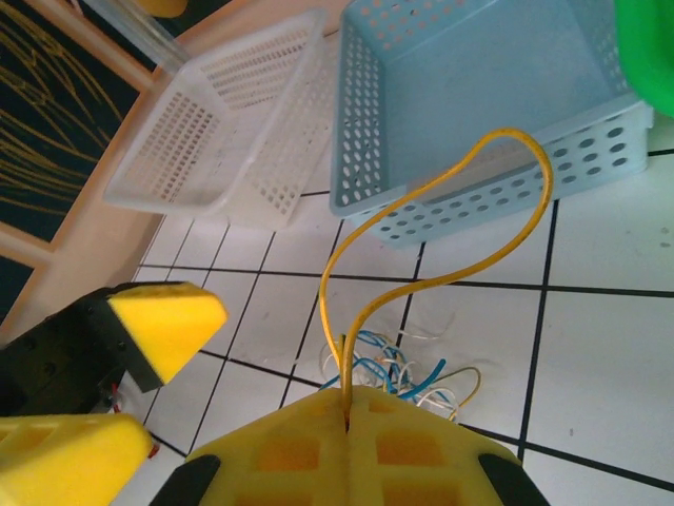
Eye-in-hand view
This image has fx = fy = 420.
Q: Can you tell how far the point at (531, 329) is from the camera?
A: Approx. 270 millimetres.
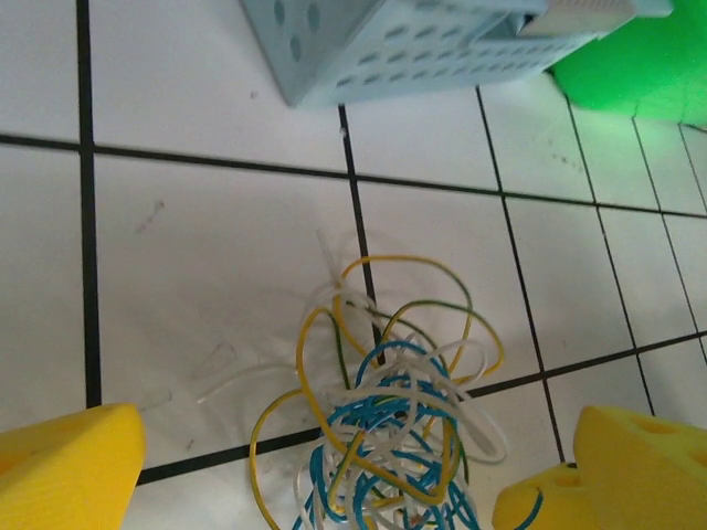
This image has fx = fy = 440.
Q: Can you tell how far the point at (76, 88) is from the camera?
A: Approx. 139 millimetres.
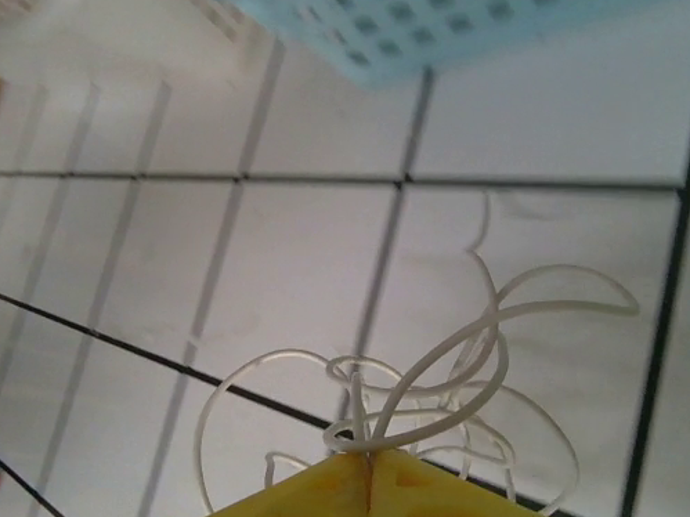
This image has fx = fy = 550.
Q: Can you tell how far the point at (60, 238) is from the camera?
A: Approx. 388 millimetres.
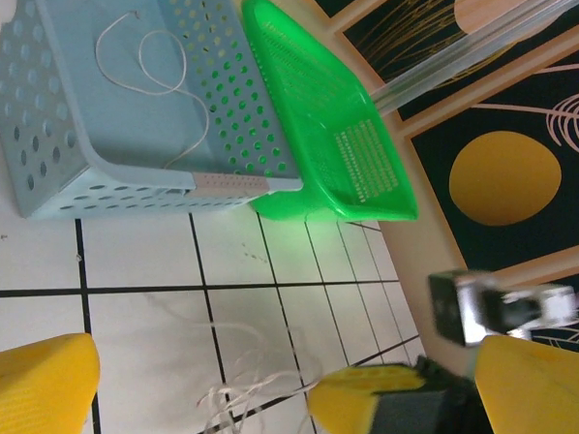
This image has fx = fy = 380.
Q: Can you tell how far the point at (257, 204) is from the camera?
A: Approx. 401 millimetres.
